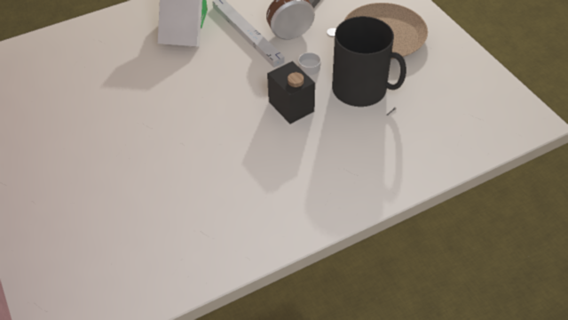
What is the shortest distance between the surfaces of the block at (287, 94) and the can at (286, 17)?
12.3 centimeters
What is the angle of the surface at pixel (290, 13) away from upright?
0 degrees
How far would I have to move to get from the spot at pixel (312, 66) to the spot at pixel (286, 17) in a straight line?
10.0 centimeters
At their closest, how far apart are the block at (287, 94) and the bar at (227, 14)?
6.5 centimeters
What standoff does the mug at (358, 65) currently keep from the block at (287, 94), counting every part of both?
5.0 centimeters
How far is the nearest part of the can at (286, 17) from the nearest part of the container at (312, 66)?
6.1 centimeters
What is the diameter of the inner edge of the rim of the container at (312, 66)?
3.7 centimeters
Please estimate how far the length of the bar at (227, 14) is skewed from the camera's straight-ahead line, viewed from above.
33 degrees
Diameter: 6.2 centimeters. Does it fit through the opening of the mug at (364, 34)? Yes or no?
yes
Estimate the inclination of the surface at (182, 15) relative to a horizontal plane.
47 degrees
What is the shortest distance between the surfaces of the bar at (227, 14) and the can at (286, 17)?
1.7 centimeters
